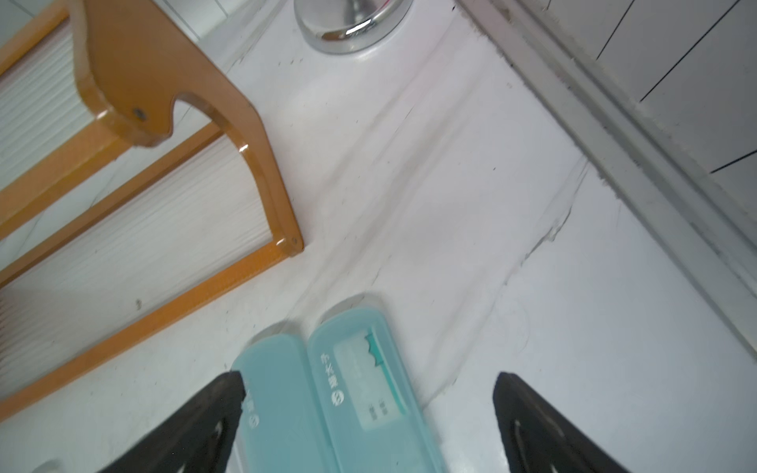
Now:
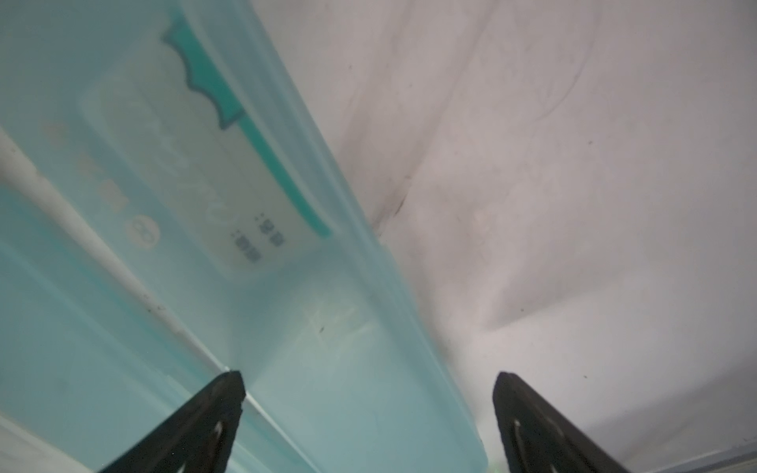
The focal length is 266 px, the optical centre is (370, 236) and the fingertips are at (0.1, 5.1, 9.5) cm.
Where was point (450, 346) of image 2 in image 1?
out of view
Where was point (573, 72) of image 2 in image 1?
[524, 339]
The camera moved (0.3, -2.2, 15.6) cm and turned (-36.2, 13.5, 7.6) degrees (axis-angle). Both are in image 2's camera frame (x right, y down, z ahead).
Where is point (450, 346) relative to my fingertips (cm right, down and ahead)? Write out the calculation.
In image 1: out of view, so can't triangulate
Depth by eye: about 11.3 cm
Right of the camera: about 3.4 cm
Down from the camera: about 4.4 cm
From the fingertips = (right, down, depth) - fingertips = (3.4, 4.4, 11.3) - (0.1, 5.1, 9.5) = (3.3, -0.7, 1.8) cm
If I closed now, would that point be between the fingertips? no
